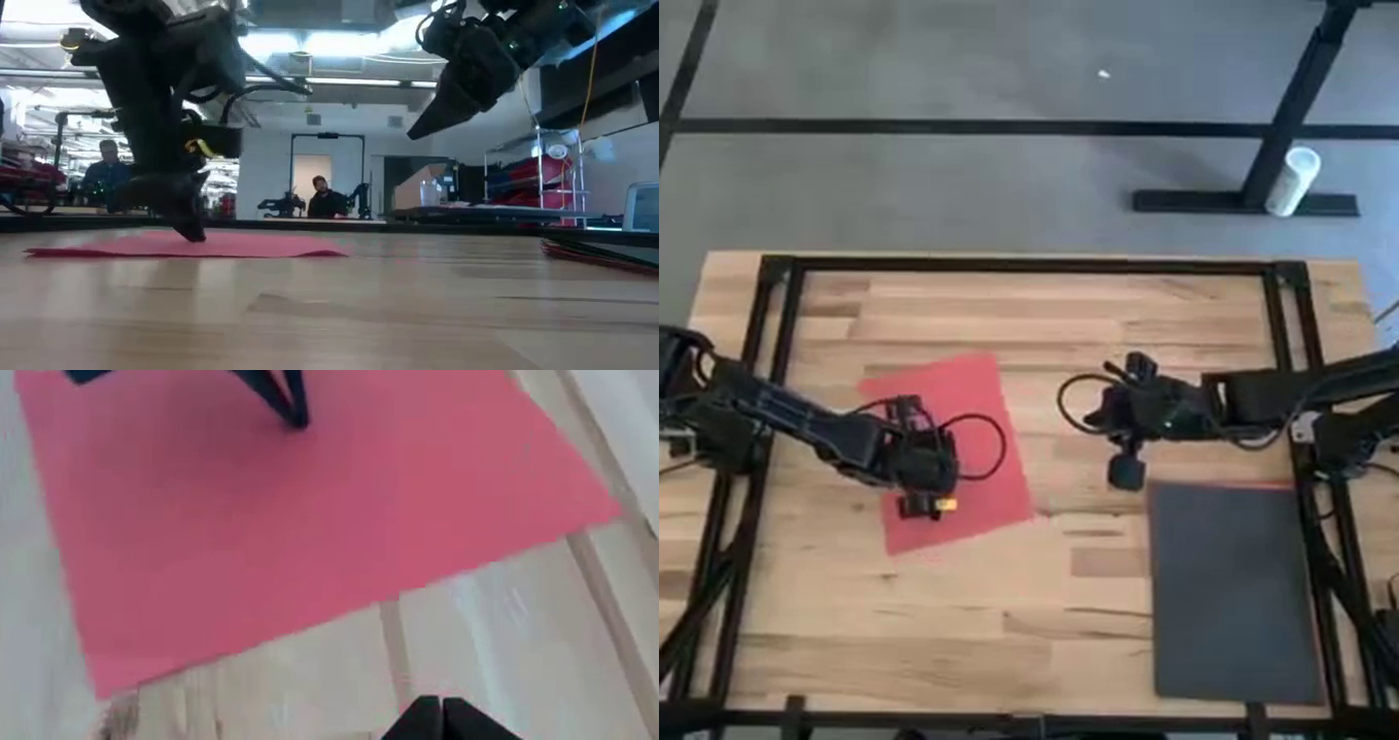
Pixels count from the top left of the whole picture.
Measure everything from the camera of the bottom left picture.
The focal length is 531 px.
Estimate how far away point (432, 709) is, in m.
0.095
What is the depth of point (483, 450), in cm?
33.5
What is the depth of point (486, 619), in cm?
27.4
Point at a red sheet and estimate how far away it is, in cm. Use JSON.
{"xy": [303, 495], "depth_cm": 30.1}
